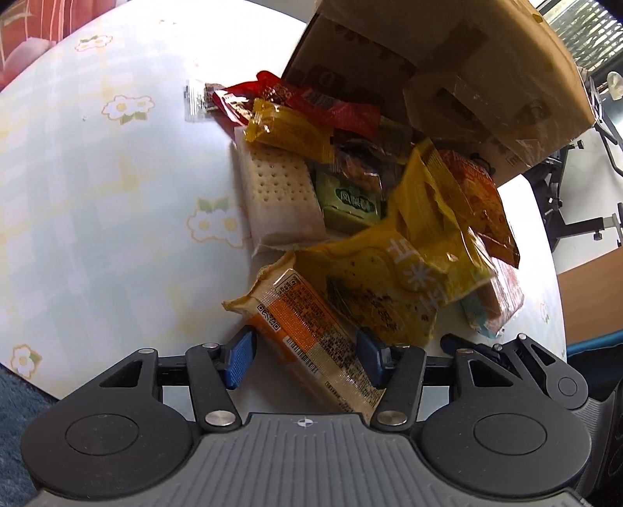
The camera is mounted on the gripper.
* **nearer the camera, pixel 211,366 or pixel 107,297:** pixel 211,366
* **nearer the camera, pixel 279,83 or pixel 293,379:** pixel 293,379
* **nearer the camera, pixel 493,302 or pixel 368,308:** pixel 368,308
* **camera depth of pixel 490,88 (centimetres):** 19.1
